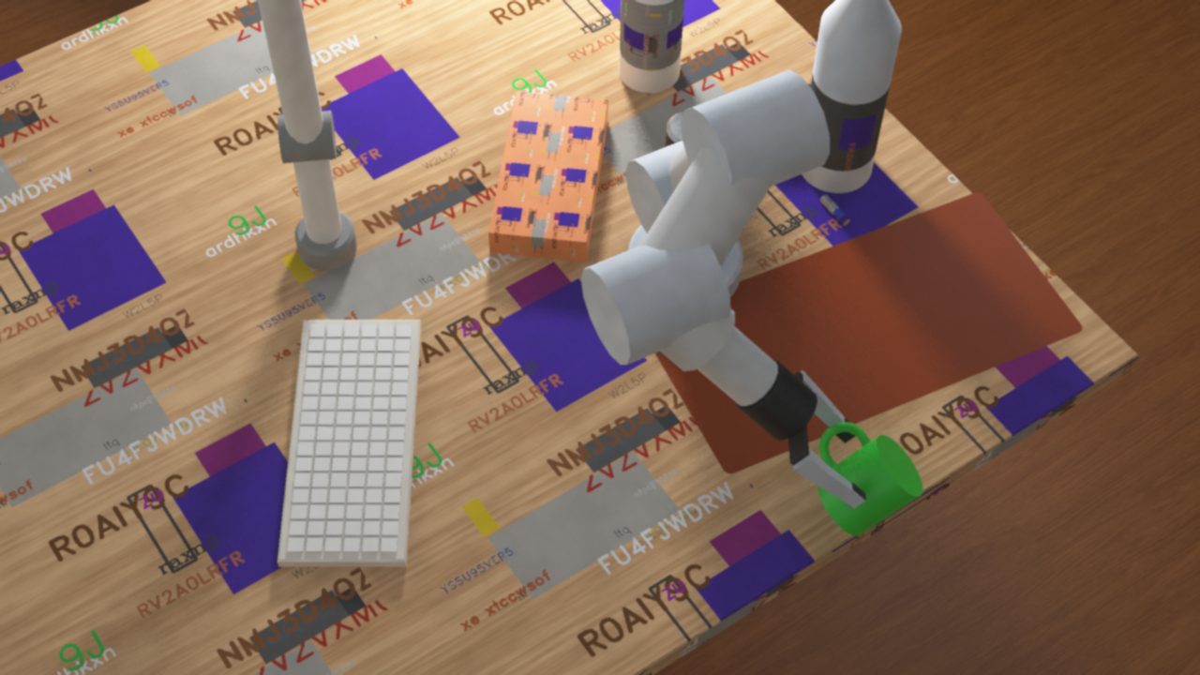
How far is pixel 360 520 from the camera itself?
1.839 metres

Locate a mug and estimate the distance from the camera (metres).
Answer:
[873, 476], 1.764 metres

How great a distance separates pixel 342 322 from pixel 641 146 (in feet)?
1.418

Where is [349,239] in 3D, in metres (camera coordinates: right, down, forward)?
(-0.284, -0.111, 2.022)

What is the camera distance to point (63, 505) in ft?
6.104

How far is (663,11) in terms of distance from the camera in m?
2.088

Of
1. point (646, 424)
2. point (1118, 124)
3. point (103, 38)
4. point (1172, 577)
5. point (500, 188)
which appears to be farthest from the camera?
point (1118, 124)

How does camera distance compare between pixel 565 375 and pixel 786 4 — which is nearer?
pixel 565 375

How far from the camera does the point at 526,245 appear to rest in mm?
2036

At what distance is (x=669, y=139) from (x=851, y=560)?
3.312 ft

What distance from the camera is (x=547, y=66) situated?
7.298ft

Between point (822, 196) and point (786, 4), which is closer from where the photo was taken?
point (822, 196)

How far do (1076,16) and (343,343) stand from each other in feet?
6.588

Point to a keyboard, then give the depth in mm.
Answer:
(352, 445), 1890 mm

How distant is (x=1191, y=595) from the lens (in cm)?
273.8

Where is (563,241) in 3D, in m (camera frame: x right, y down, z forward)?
(-0.041, -0.109, 2.022)

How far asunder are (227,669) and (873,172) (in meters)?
0.946

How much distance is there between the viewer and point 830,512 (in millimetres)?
1789

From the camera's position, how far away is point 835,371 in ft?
6.458
